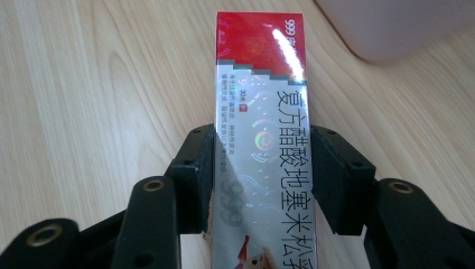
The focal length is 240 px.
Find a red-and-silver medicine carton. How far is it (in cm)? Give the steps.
Location: (262, 233)
Edges: (215, 140), (309, 140)
Span in pixels = 309 - 215 = 94 px
Physical span ~ 3.6 cm
Depth = focal length * physical span / span in pixels = 240 * 3.6 / 94 = 9.2 cm
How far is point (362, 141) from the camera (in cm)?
13.4
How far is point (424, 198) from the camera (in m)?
0.063
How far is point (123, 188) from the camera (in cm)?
12.2
